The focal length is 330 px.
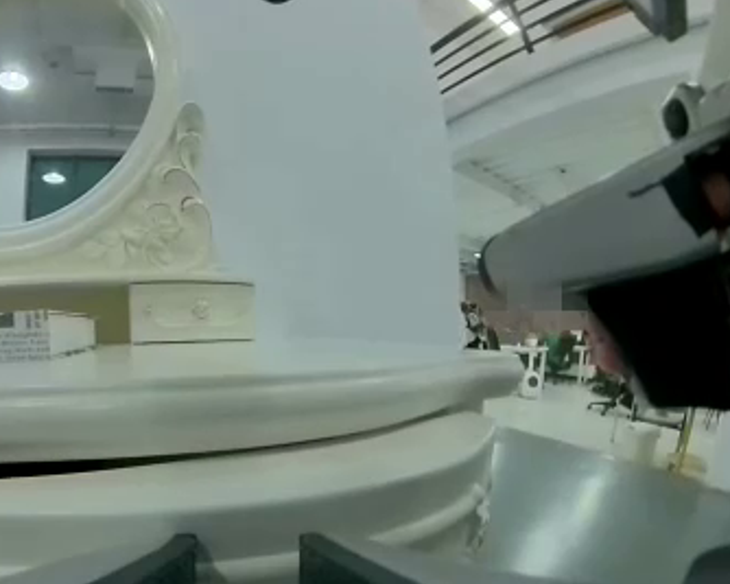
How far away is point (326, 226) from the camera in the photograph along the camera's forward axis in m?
0.719

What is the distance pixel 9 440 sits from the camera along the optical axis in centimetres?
6.4

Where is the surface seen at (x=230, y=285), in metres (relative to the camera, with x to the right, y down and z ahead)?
(-0.173, -0.014, 0.412)

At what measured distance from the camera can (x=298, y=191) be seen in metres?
0.684

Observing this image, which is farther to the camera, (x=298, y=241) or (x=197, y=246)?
(x=298, y=241)

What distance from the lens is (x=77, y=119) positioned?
276.9 centimetres

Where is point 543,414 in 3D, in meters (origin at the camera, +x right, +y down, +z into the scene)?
(2.143, 1.291, 3.704)

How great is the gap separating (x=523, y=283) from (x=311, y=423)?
9.7 cm

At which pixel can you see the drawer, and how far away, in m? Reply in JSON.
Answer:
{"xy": [95, 510], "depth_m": 0.066}

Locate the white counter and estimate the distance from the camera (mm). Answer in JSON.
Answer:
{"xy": [53, 399], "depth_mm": 79}

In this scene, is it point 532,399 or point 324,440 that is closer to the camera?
point 324,440

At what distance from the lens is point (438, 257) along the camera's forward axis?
0.957m

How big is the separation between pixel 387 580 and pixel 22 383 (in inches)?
5.88

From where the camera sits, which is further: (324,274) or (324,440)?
(324,274)

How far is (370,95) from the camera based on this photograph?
2.855ft

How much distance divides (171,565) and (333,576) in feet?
0.161

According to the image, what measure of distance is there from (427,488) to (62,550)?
0.147 metres

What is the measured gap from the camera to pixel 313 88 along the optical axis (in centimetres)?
75.1

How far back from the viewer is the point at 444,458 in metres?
0.140
